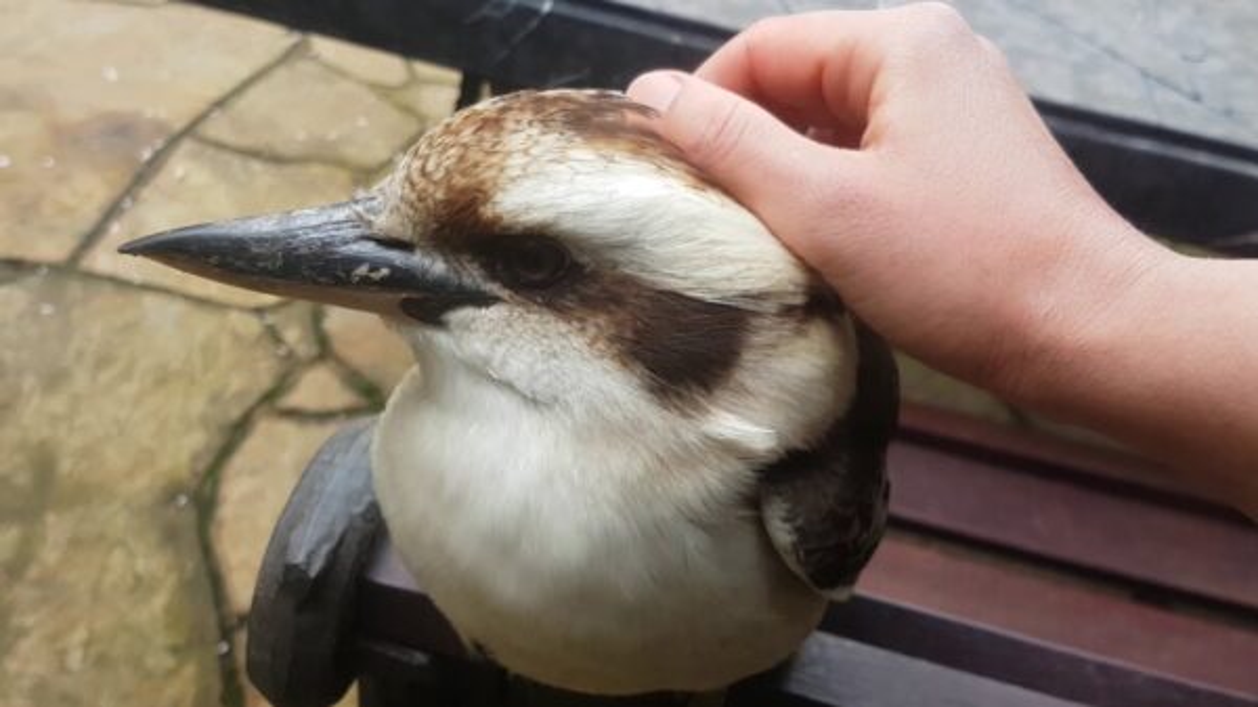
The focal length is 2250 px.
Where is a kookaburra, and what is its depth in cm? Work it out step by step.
Location: (596, 393)
Endpoints: (382, 185), (816, 619)
Span in the image = √((816 - 382)² + (619 - 185)²) = 614 px
Actual span ≈ 15.0 cm
Distance from the camera = focal length × actual span / span in the image = 2250 × 15.0 / 614 = 55.0 cm
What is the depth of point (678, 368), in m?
0.538
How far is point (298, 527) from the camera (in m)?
0.688
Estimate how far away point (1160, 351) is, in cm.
54.0
